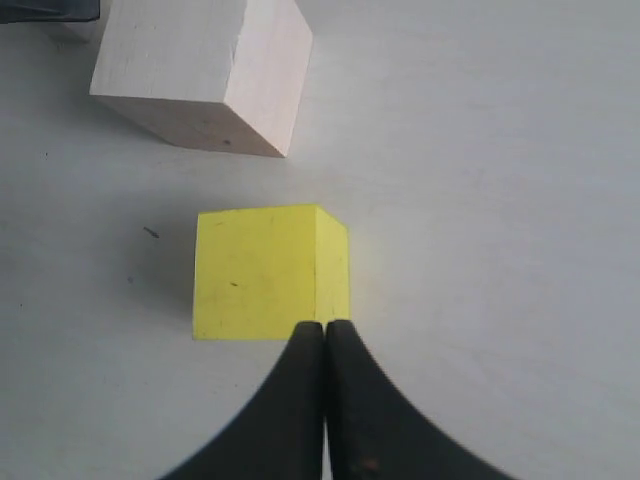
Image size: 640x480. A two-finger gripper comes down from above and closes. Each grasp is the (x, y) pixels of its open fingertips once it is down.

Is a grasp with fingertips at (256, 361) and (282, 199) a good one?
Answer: Yes

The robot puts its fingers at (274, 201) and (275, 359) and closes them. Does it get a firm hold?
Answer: Yes

